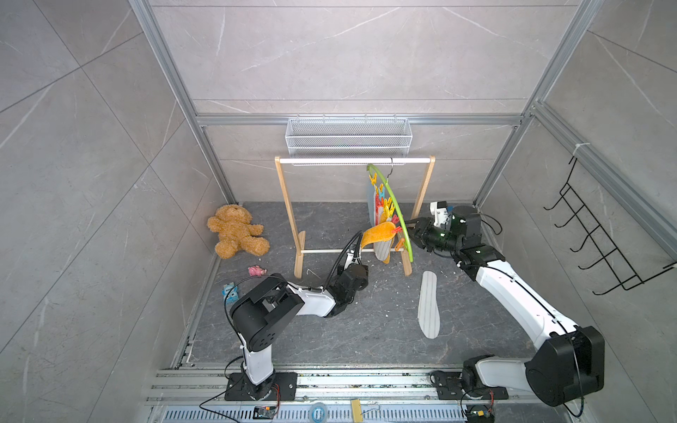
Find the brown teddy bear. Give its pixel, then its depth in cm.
(233, 226), 103.5 cm
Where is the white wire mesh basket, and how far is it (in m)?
(307, 135), 0.938 m
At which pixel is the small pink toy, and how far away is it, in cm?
(255, 270), 96.5 cm
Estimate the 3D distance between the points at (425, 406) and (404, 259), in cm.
48.3
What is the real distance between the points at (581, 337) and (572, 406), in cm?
49.4
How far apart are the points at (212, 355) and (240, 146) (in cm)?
76.6
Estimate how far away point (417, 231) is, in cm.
71.8
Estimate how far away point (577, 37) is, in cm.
73.9
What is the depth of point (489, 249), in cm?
59.5
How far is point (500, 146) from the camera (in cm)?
104.2
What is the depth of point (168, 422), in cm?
70.6
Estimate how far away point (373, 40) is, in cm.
75.3
